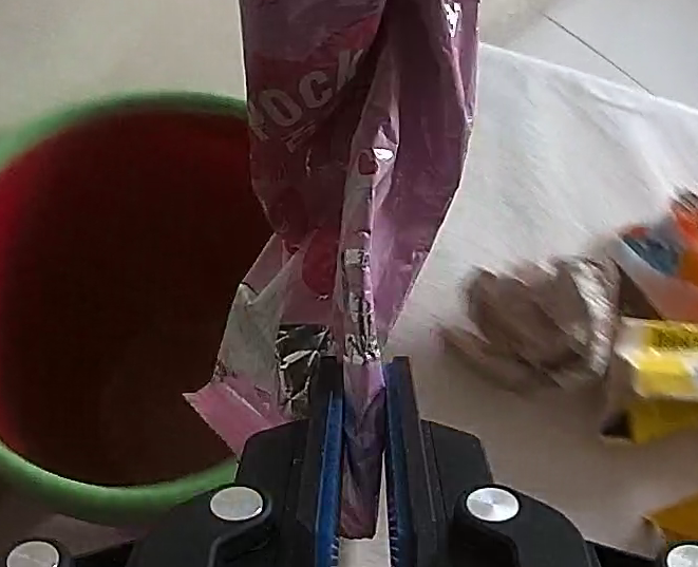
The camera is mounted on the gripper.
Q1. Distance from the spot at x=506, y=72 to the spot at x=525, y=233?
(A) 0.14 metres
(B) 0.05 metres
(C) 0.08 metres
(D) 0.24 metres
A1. (A) 0.14 metres

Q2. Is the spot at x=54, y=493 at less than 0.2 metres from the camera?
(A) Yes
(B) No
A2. (B) No

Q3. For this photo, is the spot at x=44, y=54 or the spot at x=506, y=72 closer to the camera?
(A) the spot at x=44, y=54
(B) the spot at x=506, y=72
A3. (A) the spot at x=44, y=54

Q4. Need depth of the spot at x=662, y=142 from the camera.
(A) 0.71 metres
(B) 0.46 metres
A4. (B) 0.46 metres

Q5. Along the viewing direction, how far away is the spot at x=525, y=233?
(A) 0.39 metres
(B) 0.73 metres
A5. (A) 0.39 metres

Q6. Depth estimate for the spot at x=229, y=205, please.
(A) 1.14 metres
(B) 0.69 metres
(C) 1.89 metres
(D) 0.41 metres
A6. (D) 0.41 metres

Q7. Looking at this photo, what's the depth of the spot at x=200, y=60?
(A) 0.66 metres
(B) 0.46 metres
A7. (B) 0.46 metres

